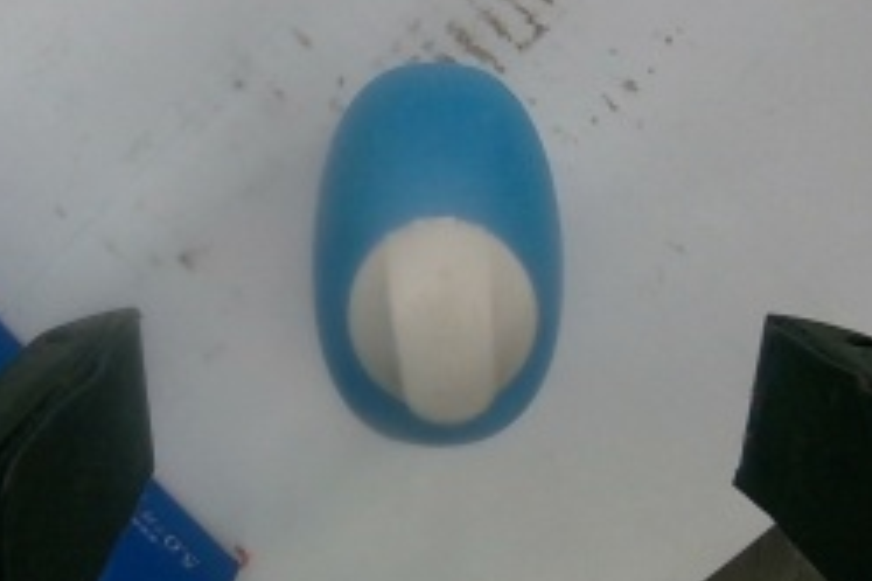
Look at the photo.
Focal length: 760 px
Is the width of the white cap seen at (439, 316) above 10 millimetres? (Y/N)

Y.

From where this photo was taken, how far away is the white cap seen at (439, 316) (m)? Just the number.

0.124

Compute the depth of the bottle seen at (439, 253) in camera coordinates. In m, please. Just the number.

0.127

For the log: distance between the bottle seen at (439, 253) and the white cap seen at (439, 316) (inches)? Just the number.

0.4

